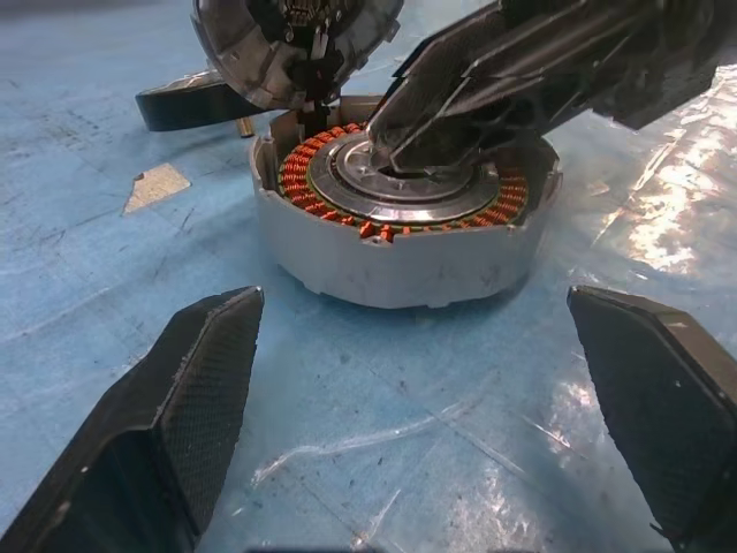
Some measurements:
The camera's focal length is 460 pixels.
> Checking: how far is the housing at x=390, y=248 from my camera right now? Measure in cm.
approximately 11.1 centimetres
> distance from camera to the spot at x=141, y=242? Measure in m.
approximately 0.157 metres
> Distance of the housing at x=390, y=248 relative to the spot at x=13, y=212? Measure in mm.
approximately 151 millimetres
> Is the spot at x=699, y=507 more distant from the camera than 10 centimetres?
no
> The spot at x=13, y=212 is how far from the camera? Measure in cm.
approximately 16.8 centimetres
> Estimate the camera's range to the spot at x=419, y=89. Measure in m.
approximately 0.130 metres
